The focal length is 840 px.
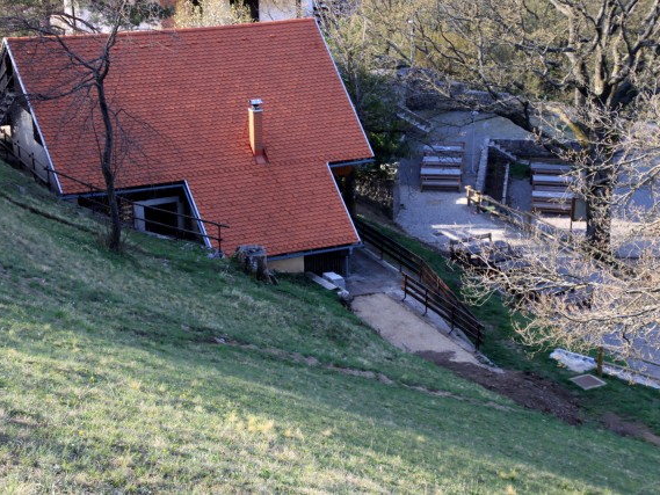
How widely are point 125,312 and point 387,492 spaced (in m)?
8.38

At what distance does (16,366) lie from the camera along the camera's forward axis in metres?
10.9

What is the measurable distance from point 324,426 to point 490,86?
19401mm

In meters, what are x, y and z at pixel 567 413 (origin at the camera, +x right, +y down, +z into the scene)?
(5.57, 3.88, 19.62)

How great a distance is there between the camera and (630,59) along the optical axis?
27.4 m

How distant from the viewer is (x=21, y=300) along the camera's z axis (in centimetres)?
1476

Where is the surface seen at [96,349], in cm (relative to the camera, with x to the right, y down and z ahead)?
(-361, 158, 1312)

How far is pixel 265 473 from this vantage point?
30.7 ft

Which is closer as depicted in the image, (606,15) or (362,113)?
(606,15)

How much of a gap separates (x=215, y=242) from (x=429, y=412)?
10.7 meters

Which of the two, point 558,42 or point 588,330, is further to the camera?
point 558,42

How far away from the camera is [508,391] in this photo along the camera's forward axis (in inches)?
795

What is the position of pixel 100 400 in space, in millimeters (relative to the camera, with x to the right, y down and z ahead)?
(-2821, 1881, 10398)

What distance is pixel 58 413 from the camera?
9457mm

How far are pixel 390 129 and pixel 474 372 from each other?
46.6ft

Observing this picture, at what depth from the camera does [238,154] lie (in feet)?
87.3

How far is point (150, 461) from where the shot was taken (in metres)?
8.79

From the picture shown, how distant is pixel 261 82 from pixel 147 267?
10031 mm

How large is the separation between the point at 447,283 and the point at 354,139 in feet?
19.0

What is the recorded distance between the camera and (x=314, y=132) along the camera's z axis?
91.1 ft

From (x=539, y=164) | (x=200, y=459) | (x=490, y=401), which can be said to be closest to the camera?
(x=200, y=459)

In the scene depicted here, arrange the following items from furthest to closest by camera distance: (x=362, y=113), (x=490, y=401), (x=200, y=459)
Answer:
(x=362, y=113) > (x=490, y=401) > (x=200, y=459)
